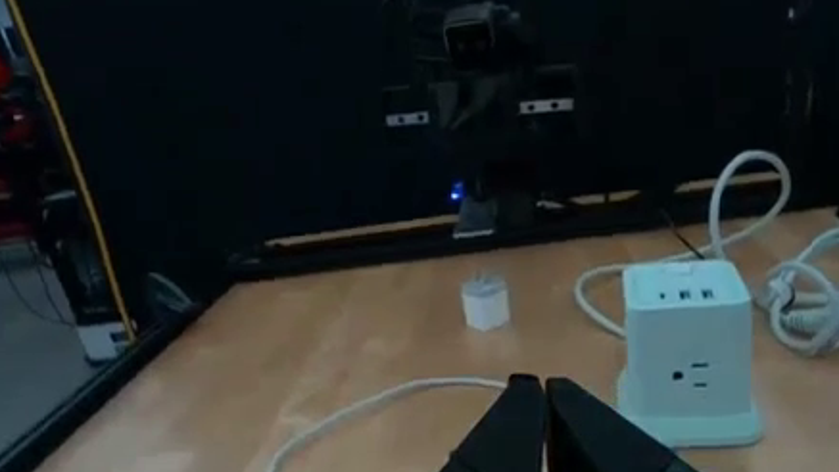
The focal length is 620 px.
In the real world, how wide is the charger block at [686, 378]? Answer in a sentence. The real width of the charger block at [686, 378] is roughly 65 millimeters.
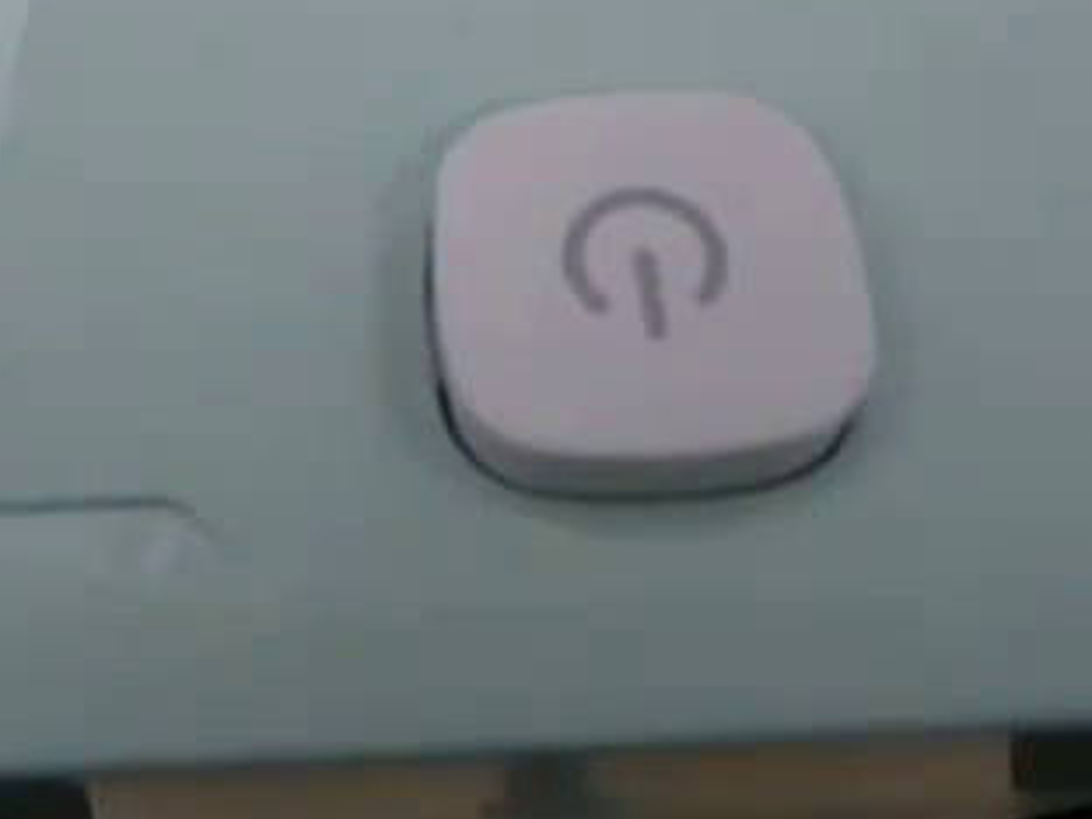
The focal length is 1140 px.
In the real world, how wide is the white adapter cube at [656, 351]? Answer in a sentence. The real width of the white adapter cube at [656, 351] is roughly 20 millimeters.
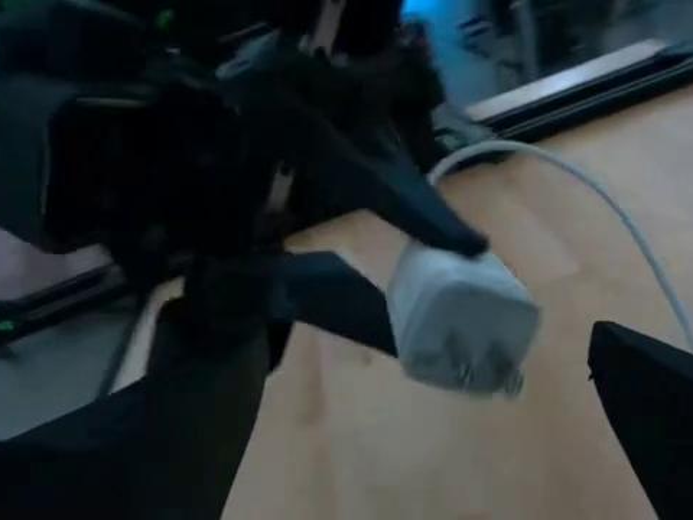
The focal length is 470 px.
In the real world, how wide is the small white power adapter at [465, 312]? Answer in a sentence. The real width of the small white power adapter at [465, 312] is roughly 37 millimeters.
